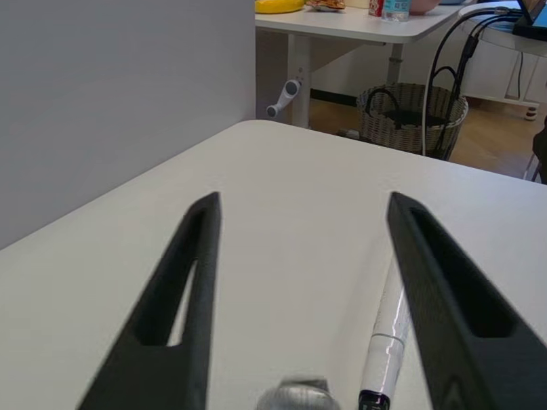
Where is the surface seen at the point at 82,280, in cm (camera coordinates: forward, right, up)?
(27.6, -12.2, -4.8)

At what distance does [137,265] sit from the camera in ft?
0.941

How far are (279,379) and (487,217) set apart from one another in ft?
0.720

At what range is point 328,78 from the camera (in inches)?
96.73

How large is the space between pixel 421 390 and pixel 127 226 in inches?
9.09

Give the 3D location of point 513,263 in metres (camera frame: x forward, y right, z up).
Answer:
(0.287, 0.160, -0.039)

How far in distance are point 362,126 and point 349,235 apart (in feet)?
4.453

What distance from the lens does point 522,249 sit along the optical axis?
30.0 centimetres

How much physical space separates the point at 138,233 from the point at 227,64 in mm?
222

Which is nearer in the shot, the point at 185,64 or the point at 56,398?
the point at 56,398

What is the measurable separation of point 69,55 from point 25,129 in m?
0.060

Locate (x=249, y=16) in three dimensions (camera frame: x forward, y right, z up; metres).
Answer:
(0.468, -0.026, 0.197)

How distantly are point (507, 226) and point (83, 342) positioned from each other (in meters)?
0.300

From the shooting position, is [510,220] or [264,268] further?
[510,220]

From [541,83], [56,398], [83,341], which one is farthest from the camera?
[541,83]

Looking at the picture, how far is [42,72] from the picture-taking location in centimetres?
29.3

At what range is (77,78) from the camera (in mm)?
316

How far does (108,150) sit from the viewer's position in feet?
1.172

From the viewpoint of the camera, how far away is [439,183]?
1.257 ft

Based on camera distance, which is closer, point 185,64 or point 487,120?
point 185,64

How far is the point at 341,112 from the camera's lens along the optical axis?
7.773ft

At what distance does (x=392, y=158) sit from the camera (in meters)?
0.429

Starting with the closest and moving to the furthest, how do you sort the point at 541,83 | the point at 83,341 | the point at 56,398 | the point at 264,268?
1. the point at 56,398
2. the point at 83,341
3. the point at 264,268
4. the point at 541,83
